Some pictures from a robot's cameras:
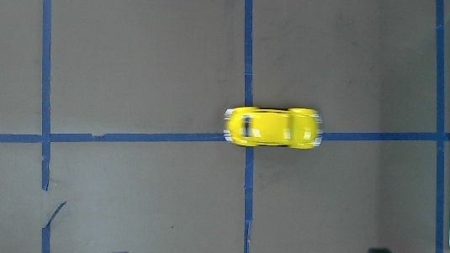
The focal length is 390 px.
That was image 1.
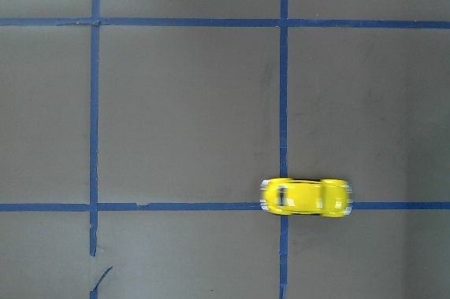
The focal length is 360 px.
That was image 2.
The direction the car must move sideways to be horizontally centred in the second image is left.
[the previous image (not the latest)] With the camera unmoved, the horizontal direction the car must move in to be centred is left.
